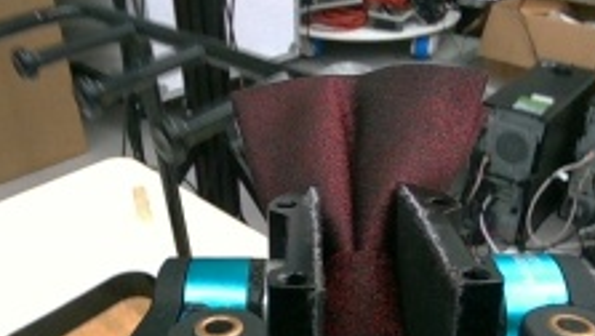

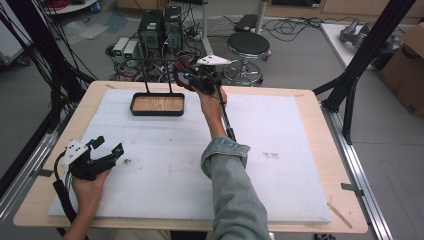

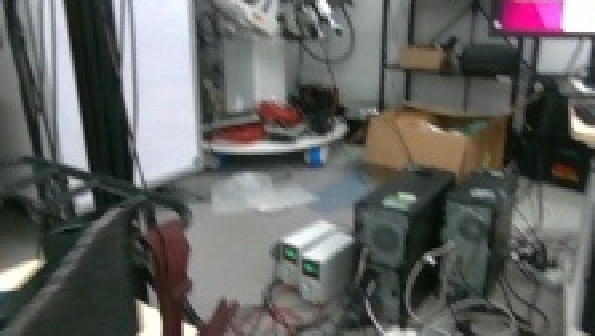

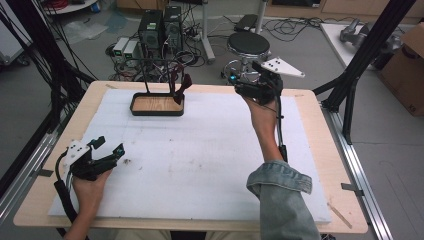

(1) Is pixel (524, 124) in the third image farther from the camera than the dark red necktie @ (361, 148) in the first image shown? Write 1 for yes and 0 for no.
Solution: 1
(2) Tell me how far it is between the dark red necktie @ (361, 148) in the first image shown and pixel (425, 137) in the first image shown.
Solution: Around 0.012 m.
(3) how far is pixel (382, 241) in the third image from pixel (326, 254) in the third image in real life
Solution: Around 0.224 m.
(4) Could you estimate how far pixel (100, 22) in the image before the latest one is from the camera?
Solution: Around 1.308 m.
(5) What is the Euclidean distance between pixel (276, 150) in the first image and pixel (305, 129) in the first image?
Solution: Around 0.007 m.
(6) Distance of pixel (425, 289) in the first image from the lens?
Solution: Around 0.085 m.
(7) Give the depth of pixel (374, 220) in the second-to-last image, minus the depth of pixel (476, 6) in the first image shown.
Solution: -1.421 m.
